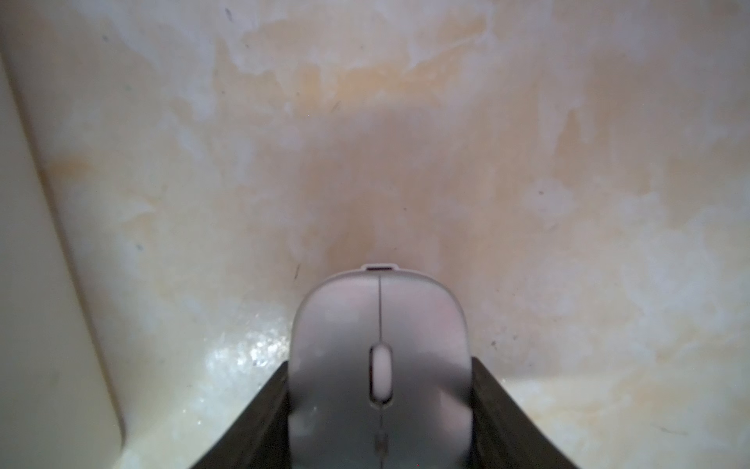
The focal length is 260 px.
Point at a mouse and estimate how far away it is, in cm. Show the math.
Position in the image: (381, 355)
Opposite edges: (288, 366), (470, 366)
Size in pixels = 470 - 288 = 182 px
True size ~ 4.9 cm
Distance = focal length * true size / size in pixels = 260 * 4.9 / 182 = 7.0 cm
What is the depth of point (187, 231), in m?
0.087
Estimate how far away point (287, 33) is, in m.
0.079
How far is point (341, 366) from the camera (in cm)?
6.9
